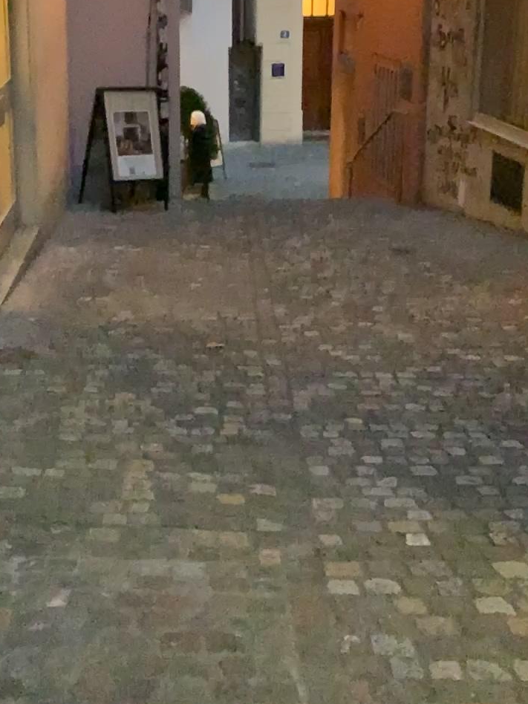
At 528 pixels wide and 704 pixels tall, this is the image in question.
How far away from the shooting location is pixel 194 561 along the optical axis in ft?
10.8

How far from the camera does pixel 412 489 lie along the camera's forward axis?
3.87 m

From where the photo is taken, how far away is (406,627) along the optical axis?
9.72 feet

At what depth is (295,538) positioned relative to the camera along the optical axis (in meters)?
3.46

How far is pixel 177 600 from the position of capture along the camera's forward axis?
3045mm

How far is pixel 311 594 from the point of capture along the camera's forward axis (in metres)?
3.12
